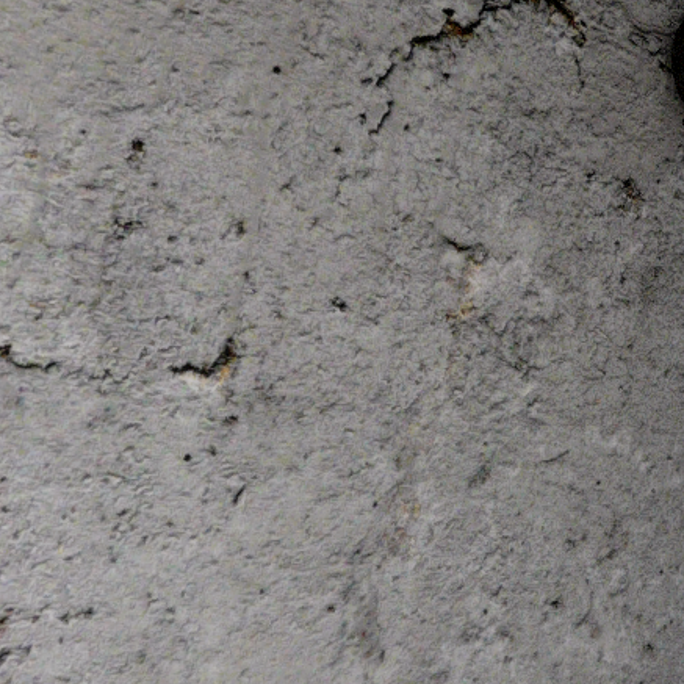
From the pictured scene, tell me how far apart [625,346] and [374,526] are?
1.31m

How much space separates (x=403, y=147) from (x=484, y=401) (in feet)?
3.25

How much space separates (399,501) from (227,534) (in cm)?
59

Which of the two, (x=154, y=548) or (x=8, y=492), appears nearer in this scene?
(x=8, y=492)

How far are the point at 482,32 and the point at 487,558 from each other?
2.01 m

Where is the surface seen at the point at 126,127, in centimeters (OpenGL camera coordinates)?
(-65, 65, -143)

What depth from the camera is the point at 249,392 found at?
162 cm

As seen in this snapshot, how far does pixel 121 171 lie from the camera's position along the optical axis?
144cm

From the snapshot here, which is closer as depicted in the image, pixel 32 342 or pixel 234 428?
pixel 32 342

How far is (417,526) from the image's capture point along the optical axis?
1861mm

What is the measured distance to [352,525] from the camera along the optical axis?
69.9 inches

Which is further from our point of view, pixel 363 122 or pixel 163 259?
pixel 363 122

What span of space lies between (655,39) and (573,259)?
1.14 meters

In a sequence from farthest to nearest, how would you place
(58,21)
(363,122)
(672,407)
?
(672,407)
(363,122)
(58,21)

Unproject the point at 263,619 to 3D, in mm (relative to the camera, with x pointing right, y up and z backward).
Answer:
(-247, -856, -1691)

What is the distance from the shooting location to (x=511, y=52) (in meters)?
1.88

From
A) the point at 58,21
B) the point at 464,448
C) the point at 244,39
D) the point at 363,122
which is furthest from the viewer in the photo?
the point at 464,448

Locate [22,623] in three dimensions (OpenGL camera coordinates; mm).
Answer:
(-866, -750, -1457)

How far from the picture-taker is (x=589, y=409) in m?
2.11

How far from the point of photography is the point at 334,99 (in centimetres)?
165

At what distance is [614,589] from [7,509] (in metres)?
2.24

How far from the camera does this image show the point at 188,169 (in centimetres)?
150

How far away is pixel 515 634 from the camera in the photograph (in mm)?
2037
